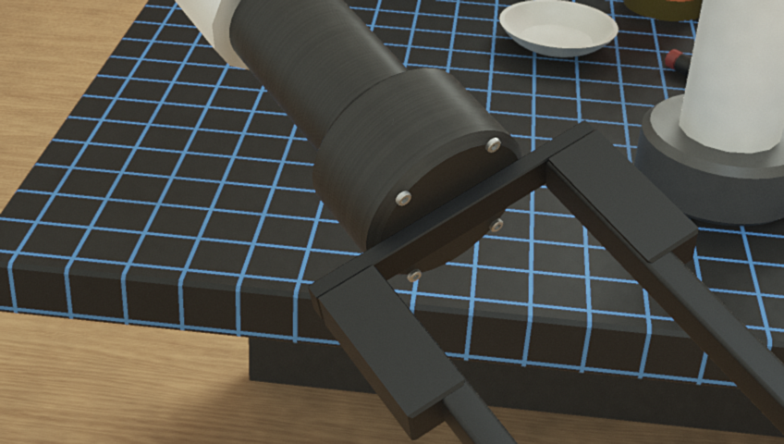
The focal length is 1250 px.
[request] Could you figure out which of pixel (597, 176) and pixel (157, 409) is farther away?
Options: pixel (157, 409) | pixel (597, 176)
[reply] pixel (157, 409)
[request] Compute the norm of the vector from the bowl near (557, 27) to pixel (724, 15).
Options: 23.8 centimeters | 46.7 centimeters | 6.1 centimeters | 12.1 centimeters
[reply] 23.8 centimeters
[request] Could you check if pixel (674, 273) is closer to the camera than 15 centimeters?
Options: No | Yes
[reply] No
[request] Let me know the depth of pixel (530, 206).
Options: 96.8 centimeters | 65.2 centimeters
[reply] 65.2 centimeters
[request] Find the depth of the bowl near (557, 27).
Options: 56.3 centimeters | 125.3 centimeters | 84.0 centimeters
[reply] 84.0 centimeters
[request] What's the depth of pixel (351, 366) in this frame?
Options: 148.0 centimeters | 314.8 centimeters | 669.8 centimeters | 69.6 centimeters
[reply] 148.0 centimeters
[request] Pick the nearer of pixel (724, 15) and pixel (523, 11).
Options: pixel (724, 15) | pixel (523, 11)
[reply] pixel (724, 15)
